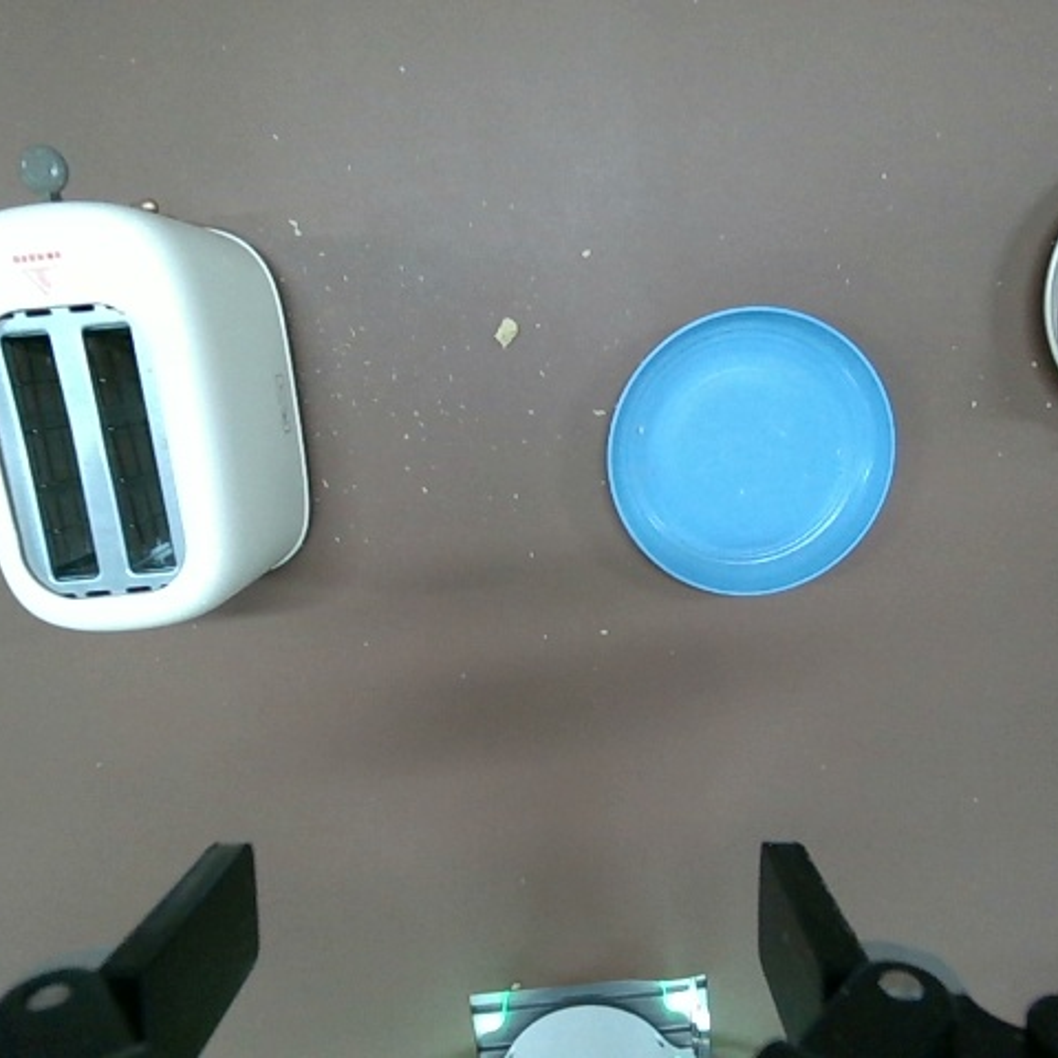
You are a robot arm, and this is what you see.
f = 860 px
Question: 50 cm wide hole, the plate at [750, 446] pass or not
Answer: yes

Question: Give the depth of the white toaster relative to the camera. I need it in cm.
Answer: 46.8 cm.

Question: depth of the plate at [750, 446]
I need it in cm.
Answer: About 60.1 cm.

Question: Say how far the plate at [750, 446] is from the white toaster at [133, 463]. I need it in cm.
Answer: approx 39.2 cm

